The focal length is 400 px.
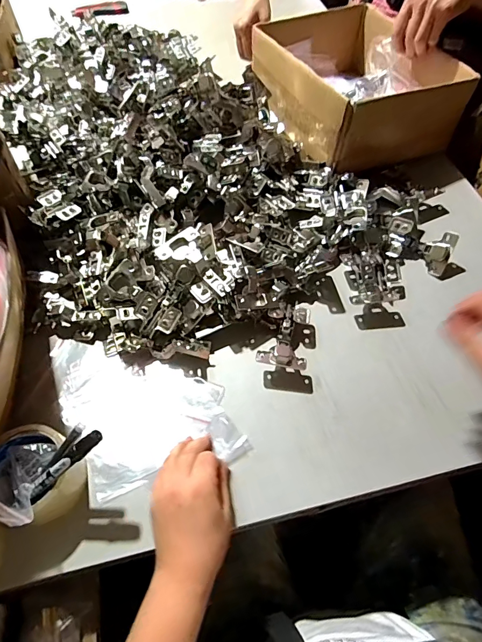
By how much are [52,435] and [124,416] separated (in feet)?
0.279

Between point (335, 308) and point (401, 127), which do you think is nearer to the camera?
point (335, 308)

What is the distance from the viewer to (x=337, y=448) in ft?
1.487

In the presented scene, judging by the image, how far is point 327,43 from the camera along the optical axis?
84.5 cm

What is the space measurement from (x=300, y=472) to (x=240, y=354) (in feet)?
0.531

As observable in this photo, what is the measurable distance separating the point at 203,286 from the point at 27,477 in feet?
0.926

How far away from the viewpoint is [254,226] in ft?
1.892

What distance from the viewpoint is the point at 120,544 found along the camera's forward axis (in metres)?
0.411

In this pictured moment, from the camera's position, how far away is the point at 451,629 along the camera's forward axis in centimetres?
48.1

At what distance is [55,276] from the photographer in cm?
56.7

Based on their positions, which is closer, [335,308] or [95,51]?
[335,308]

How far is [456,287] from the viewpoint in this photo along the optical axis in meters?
0.555

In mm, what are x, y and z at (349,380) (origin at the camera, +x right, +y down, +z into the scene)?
(136, 75, 493)

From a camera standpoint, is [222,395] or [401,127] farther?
[401,127]

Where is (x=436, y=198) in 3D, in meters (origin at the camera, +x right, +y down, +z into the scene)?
(0.320, -0.201, 0.650)

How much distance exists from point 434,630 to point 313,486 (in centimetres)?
26.2

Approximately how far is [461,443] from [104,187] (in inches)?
22.66

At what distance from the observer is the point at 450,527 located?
56.8 centimetres

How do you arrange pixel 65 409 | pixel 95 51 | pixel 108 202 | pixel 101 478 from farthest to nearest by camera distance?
pixel 95 51
pixel 108 202
pixel 65 409
pixel 101 478

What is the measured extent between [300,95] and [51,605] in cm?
77.4

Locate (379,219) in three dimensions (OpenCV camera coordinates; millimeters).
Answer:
(212, -156, 607)

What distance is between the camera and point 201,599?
0.343m

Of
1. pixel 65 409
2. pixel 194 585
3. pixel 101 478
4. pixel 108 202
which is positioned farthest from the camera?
pixel 108 202
